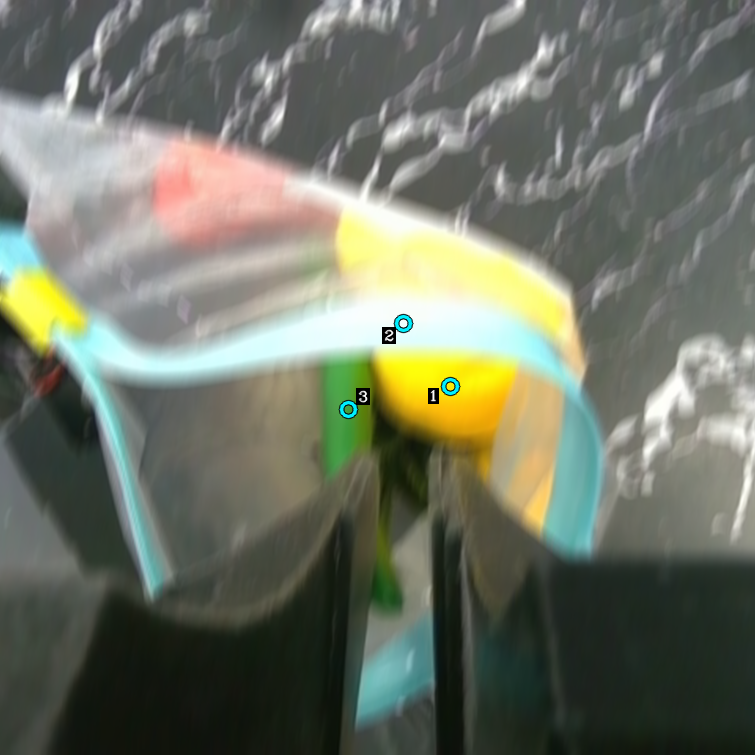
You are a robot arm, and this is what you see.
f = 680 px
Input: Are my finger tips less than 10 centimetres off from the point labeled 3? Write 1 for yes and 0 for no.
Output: 1
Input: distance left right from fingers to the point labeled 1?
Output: Right: 1.2 centimetres
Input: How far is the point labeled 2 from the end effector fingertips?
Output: 3.5 centimetres
